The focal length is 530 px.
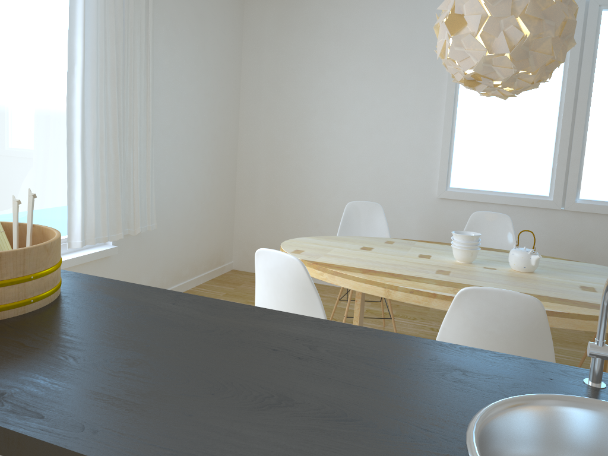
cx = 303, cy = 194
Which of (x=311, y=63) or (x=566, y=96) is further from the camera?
(x=311, y=63)

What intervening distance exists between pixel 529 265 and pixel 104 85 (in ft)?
8.45

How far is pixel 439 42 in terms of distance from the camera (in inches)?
99.8

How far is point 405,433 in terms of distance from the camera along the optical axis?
0.73 meters

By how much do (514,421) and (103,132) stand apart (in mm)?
2870

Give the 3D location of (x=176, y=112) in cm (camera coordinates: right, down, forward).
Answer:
(-97, -63, 400)

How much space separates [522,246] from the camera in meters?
4.17

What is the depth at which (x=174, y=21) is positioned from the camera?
3.87m

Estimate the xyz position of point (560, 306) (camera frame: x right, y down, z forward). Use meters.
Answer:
(1.04, 0.45, 2.13)

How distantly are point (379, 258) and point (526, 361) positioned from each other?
1765mm

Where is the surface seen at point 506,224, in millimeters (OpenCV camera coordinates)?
(1372, 202, 3557)

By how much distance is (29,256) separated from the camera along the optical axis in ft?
3.55

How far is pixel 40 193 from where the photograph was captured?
300 centimetres

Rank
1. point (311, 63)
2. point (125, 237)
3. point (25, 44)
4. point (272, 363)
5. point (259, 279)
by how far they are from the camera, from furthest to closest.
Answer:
point (311, 63)
point (125, 237)
point (25, 44)
point (259, 279)
point (272, 363)

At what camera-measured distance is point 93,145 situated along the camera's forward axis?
3.09 metres

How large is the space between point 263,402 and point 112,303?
0.54 m

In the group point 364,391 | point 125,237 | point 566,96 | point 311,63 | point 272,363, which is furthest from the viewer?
point 311,63

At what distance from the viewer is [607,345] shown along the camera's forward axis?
0.91m

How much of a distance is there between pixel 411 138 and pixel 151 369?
3.79m

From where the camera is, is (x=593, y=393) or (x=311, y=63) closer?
(x=593, y=393)

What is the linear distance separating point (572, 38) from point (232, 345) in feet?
6.97

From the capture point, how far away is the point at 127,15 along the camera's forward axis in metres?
3.28

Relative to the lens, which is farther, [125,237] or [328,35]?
[328,35]
